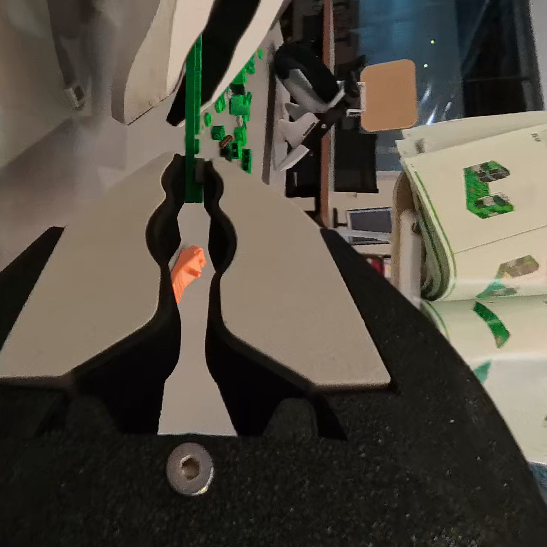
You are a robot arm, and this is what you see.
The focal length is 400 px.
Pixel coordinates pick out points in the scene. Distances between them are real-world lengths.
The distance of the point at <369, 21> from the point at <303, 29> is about 3122 mm.
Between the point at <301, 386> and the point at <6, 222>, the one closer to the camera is the point at <301, 386>.
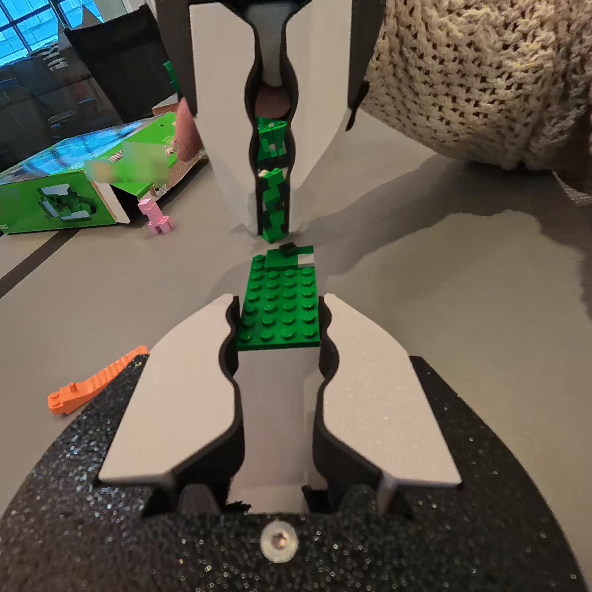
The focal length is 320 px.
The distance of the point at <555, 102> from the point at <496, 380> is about 202 mm.
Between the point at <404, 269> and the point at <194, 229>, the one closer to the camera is the point at <404, 269>.
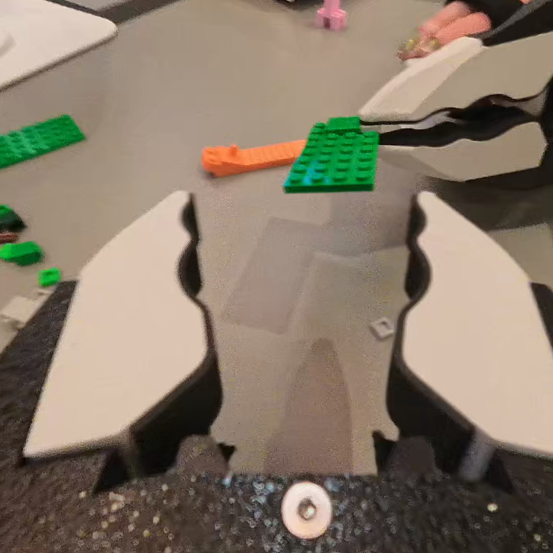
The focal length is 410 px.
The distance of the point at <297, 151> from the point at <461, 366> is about 208 mm.
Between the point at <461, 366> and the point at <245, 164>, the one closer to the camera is the point at <461, 366>.
